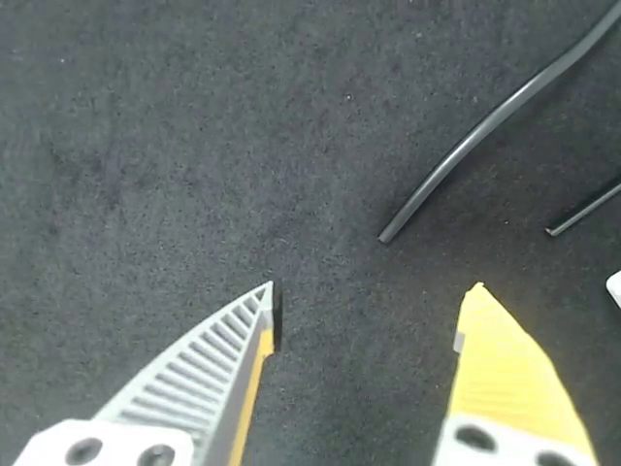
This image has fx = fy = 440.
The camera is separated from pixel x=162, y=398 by 3.3 inches.
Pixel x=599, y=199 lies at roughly 6.4 inches from the camera.
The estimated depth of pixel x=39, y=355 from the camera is 7.8 inches.
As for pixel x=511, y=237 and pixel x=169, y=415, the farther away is pixel x=511, y=237.
